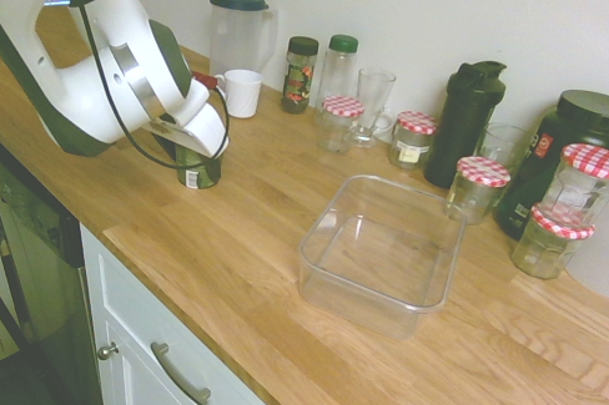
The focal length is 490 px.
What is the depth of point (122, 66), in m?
0.53
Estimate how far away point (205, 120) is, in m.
0.67
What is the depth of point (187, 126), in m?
0.66
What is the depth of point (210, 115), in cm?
67.4
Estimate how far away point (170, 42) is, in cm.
54.5
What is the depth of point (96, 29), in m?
0.56
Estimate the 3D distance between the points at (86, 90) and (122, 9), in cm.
10.4
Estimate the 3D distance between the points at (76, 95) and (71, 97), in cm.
0.7
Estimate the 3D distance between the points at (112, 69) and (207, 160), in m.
0.25
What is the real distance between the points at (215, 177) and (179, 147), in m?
0.09
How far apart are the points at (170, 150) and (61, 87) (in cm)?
33.2
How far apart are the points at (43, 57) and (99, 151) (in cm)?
13.1
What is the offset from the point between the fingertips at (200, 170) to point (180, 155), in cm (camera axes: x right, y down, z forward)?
-3.5, -2.7, 0.6
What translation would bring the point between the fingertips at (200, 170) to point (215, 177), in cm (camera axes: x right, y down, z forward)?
2.8, 1.7, -4.0
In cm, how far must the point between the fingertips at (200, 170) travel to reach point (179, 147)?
5.3
